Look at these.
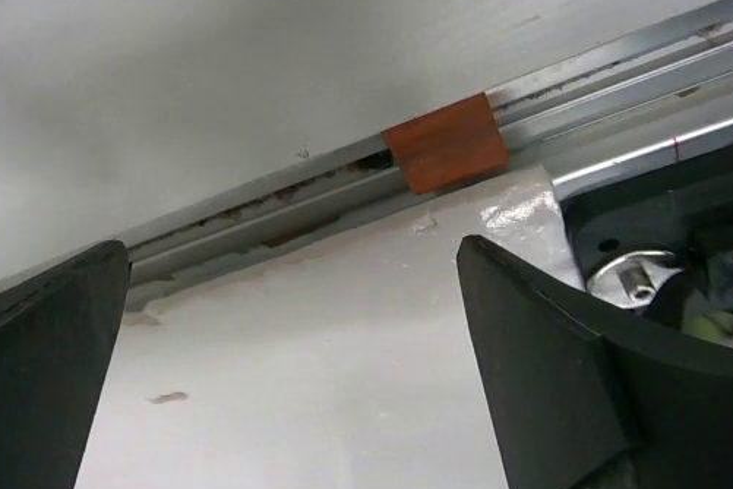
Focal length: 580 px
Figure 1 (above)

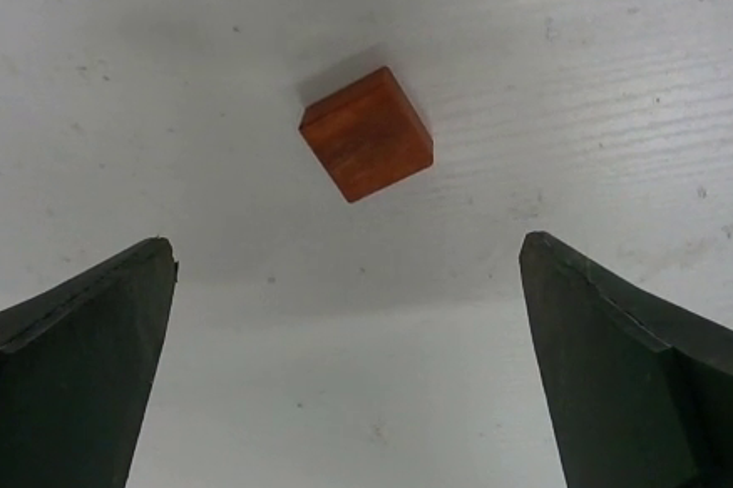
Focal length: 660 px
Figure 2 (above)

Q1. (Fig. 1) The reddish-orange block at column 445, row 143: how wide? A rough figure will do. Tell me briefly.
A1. Approximately 1 in.

